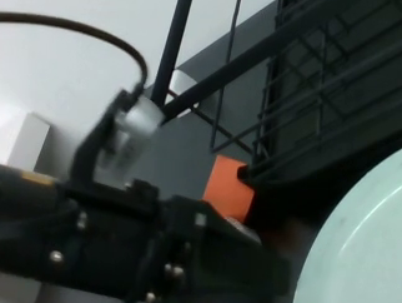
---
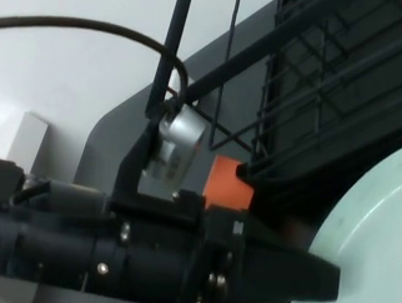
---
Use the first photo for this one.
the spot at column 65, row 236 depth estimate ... 420 mm
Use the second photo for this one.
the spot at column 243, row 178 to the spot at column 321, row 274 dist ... 144 mm
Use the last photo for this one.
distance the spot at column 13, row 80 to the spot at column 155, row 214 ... 610 mm
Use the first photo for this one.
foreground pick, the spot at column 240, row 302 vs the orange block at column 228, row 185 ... the spot at column 240, row 302
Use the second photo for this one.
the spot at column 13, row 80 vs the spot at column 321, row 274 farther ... the spot at column 13, row 80
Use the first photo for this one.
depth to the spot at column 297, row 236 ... 539 mm
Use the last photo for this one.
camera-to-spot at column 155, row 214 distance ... 427 mm
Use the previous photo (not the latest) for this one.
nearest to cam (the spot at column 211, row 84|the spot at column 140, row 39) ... the spot at column 211, row 84
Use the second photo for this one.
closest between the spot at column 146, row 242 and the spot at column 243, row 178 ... the spot at column 146, row 242
